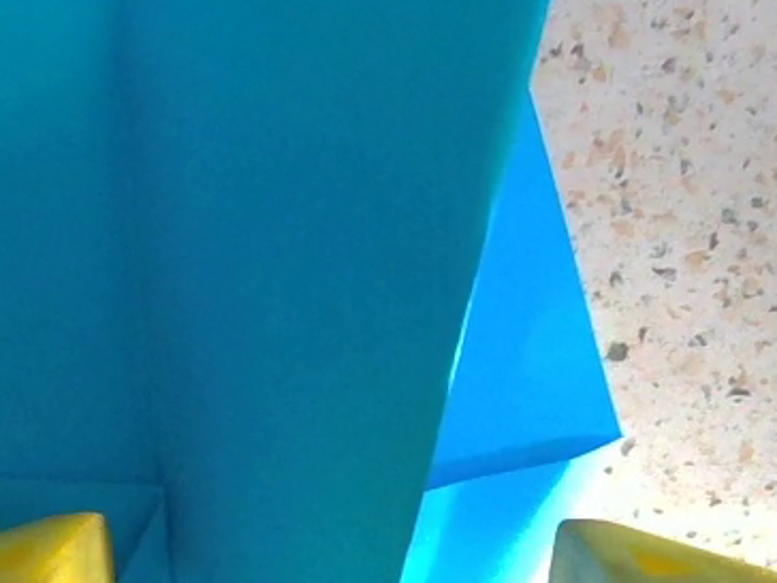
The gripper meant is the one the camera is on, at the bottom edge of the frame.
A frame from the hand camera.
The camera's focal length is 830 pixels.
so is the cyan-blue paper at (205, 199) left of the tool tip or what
Yes
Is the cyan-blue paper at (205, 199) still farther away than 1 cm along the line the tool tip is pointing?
Yes
